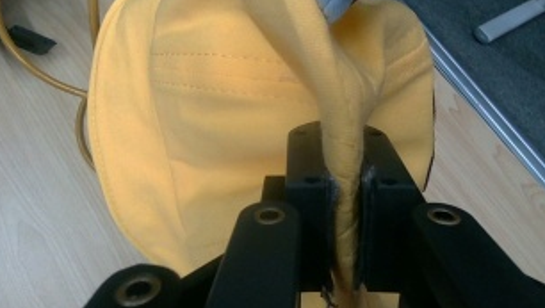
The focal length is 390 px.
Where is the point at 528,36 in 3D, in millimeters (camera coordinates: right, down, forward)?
(939, -432, 1345)

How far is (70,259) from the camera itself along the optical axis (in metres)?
0.348

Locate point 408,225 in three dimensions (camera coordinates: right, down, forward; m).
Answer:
(0.026, 0.014, 0.073)

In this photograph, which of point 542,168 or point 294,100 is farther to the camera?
point 542,168

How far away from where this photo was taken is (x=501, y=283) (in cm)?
5.4

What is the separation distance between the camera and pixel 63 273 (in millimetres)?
343

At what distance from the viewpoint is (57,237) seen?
1.159 feet

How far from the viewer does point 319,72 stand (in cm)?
8.4

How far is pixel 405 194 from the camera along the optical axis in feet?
0.250

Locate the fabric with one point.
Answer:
(275, 86)

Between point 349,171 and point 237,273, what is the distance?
0.038 metres

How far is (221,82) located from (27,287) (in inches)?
11.95

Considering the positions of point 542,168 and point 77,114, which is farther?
point 542,168

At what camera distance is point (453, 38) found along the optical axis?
129.7 centimetres

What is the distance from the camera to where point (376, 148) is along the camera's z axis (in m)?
0.093

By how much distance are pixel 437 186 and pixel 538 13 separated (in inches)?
53.61

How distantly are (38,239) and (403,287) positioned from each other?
1.179 ft

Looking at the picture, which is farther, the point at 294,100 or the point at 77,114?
the point at 77,114
